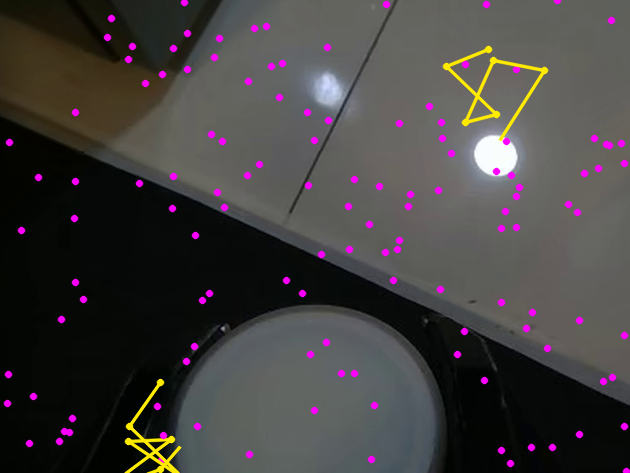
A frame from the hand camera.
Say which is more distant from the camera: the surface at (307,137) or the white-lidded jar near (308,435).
The surface at (307,137).
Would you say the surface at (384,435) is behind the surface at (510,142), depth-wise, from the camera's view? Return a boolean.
False
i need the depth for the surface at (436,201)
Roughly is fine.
73 cm.
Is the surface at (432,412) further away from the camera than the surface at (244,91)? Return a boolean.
False
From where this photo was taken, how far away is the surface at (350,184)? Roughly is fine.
75 cm.
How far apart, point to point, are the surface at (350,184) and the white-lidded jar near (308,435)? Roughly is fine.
68 cm.
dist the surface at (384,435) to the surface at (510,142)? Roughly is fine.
72 cm.
